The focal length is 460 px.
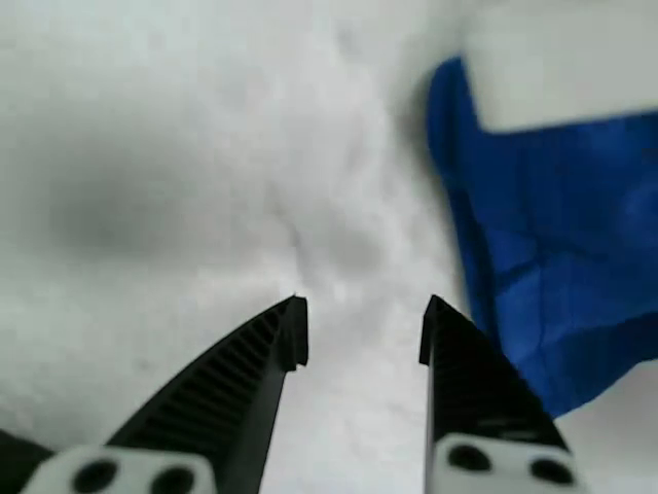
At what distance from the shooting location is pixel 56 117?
13.8cm

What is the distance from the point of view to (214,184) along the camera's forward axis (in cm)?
15.3

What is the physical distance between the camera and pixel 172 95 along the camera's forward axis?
13.8 centimetres

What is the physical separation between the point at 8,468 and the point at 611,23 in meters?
0.25

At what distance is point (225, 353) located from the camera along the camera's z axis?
107 mm

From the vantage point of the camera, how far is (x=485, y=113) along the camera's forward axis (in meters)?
0.15

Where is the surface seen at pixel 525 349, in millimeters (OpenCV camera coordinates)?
(81, 42, 191)

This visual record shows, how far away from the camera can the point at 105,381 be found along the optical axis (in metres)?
0.17

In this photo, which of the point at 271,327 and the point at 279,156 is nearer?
the point at 271,327

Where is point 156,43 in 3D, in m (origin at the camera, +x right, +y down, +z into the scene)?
(-0.048, -0.057, 0.131)

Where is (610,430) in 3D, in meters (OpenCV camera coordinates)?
(0.116, 0.076, 0.192)

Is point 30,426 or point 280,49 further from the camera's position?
point 30,426

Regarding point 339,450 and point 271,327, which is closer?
point 271,327

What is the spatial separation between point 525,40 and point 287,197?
8.6 centimetres

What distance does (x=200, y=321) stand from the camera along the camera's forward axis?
170mm

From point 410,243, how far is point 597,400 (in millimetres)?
101

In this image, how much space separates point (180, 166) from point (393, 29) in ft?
0.25

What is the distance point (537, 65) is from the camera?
0.456 feet

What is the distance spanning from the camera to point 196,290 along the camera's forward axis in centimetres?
16.8

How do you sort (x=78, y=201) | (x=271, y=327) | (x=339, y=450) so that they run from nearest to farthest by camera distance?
(x=271, y=327) → (x=78, y=201) → (x=339, y=450)

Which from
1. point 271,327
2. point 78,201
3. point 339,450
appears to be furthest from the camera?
point 339,450

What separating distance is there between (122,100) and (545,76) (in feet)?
0.41

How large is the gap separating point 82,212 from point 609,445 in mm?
224
